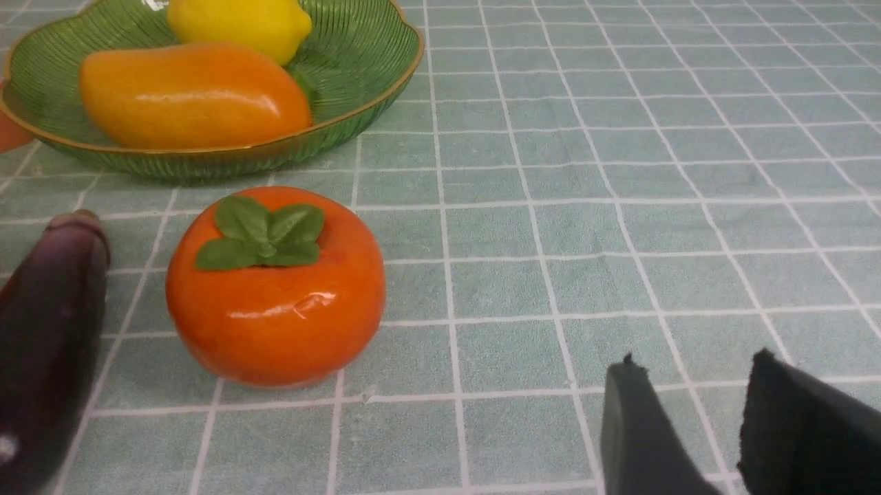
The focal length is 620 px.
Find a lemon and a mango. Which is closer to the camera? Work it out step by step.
Lemon: at (240, 25), depth ≈ 40.8 cm
Mango: at (192, 95), depth ≈ 32.4 cm
Depths: 32.4 < 40.8
Answer: mango
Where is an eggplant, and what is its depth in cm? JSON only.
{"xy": [49, 329], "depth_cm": 23.5}
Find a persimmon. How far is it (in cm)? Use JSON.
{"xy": [274, 288], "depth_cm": 21.9}
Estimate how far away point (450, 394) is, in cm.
25.8
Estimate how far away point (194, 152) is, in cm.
31.2
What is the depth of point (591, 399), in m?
0.259
